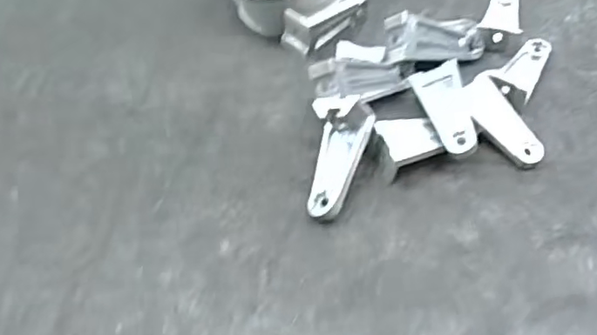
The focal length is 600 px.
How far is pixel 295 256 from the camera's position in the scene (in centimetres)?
46.3

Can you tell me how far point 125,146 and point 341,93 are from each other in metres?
0.187

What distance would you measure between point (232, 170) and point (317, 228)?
94 millimetres

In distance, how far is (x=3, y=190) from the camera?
52.4 cm

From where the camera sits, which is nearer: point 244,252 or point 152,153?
point 244,252

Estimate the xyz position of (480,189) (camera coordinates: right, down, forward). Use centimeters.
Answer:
(15.3, 1.8, 48.2)

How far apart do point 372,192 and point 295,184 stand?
2.50 inches

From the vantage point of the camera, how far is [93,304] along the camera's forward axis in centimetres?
45.3

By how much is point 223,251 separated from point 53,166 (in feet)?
0.551

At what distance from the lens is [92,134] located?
553 mm

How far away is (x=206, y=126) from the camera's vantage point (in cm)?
55.1

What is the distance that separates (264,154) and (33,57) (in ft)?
0.828

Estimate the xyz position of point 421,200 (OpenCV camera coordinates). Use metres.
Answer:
(0.102, 0.027, 0.482)

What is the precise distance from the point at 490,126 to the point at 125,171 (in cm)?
30.5

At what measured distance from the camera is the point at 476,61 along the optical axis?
0.571 m

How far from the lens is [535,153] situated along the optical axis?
48.7 cm

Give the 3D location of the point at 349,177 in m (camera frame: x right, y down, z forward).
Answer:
(0.043, 0.007, 0.480)

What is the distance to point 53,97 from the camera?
22.90 inches

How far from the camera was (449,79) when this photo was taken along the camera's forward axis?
0.511 metres
